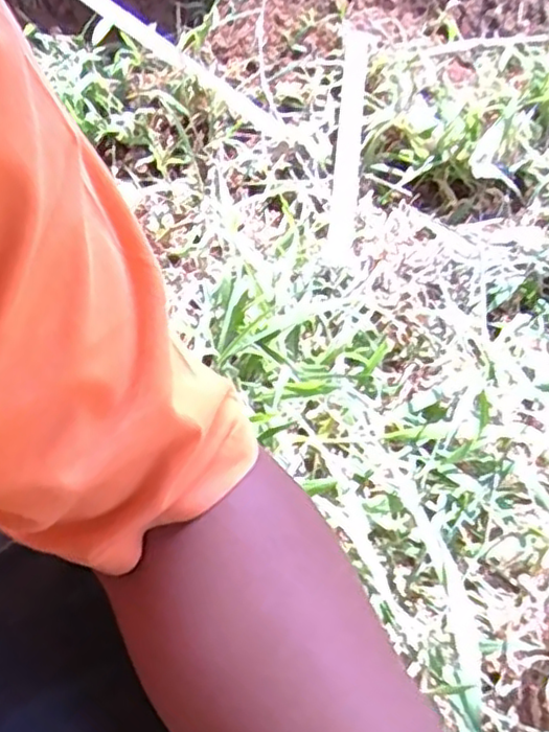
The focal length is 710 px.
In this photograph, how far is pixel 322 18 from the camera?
1.15 metres

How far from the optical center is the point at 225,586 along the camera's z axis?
0.830 feet

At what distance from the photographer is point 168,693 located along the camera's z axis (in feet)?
0.88

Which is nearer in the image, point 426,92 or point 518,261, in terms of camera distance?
point 518,261

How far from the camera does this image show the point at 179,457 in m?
0.25

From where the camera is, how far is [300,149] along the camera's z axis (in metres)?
0.94

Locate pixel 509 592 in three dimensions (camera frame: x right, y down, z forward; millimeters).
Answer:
(199, 191, 620)

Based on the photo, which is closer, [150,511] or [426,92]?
[150,511]

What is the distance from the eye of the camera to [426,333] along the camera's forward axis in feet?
2.49

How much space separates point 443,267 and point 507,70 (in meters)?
0.46

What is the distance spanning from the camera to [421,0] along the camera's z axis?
116.1cm

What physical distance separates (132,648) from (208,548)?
0.193 feet

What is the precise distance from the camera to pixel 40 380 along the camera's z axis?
0.680ft

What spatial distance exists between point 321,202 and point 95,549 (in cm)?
70.0

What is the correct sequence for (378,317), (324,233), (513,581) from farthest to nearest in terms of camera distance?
(324,233) → (378,317) → (513,581)

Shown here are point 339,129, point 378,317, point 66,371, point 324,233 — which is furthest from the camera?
point 339,129

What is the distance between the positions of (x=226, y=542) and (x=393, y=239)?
1.994 ft

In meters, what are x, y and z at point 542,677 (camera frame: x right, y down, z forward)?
(0.207, 0.241, 0.570)

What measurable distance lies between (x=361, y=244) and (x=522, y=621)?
432 millimetres

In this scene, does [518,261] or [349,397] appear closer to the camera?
[349,397]

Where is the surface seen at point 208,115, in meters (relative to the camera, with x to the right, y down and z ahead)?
(-0.094, -0.358, 1.002)

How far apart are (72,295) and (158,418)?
0.166ft

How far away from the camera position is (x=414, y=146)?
3.093 feet
